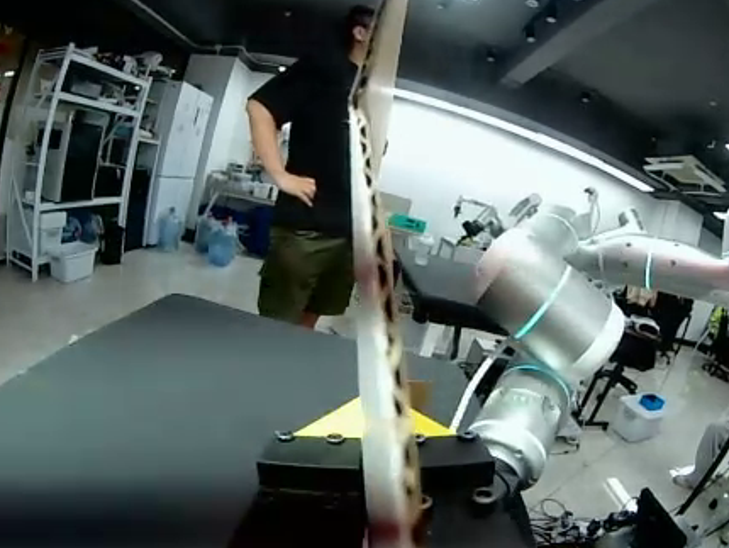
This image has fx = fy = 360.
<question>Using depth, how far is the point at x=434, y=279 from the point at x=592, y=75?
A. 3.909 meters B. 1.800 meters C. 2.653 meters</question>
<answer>A</answer>
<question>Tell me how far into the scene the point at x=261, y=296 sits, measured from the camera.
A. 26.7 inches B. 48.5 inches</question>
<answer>B</answer>
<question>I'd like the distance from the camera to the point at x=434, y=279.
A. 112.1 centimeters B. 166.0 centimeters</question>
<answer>B</answer>
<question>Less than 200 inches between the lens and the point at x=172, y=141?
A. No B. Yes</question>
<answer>B</answer>
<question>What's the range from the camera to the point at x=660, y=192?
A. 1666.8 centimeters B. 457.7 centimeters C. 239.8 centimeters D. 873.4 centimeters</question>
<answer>B</answer>
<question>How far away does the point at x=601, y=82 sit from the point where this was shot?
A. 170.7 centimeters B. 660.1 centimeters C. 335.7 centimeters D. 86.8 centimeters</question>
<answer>C</answer>
